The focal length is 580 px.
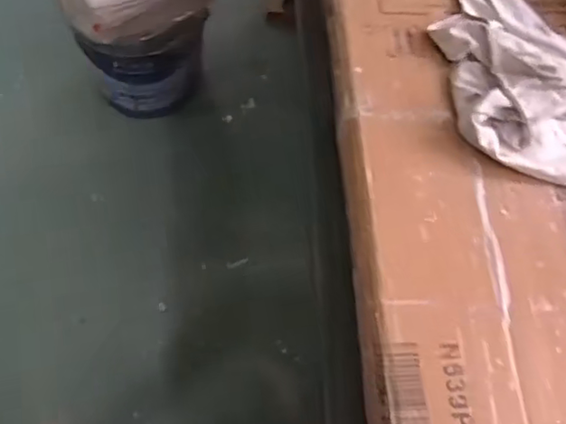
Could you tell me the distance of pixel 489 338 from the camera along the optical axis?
576mm

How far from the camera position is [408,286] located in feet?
1.888

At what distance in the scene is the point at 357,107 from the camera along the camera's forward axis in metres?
0.601

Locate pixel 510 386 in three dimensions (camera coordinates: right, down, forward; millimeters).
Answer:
(185, 140, 570)

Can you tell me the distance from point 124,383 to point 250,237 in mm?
385

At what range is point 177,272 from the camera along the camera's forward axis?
4.078ft

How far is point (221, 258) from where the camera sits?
125.8 cm

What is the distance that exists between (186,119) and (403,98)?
74.5 cm

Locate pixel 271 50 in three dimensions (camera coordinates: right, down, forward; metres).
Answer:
(-0.029, -0.384, 1.345)

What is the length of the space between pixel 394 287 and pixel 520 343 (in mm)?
114

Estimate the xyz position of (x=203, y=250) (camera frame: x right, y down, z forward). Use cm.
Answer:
(-17.4, 7.6, 125.6)

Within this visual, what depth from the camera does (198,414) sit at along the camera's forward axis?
1198 mm

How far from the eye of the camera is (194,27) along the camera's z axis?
3.584ft

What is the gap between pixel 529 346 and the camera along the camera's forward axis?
582 mm

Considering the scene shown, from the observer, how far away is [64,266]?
121.1 cm
